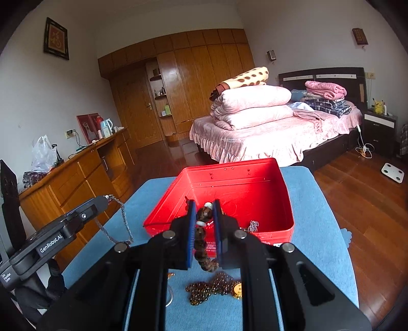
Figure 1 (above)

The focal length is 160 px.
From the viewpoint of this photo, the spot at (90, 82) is 2.02 metres away.
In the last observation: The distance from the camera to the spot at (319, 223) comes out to 0.23 metres.
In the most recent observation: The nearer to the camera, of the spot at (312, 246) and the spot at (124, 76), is the spot at (312, 246).
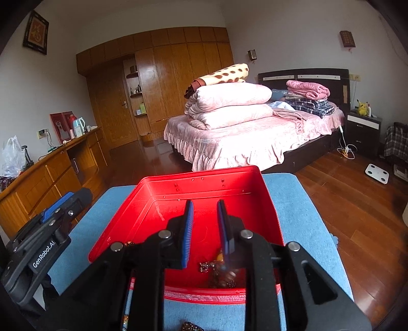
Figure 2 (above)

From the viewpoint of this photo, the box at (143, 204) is 0.31 metres away.
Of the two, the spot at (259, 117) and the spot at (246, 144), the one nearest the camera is the spot at (246, 144).
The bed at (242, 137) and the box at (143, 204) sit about 0.74 metres from each other.
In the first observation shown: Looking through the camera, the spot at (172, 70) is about 2.91 metres away.
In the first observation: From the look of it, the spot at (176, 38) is 2.62 metres from the camera.
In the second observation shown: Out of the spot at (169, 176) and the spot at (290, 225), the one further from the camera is the spot at (169, 176).
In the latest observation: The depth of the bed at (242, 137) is 0.91 metres.
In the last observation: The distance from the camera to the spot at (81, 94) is 2.31 metres.
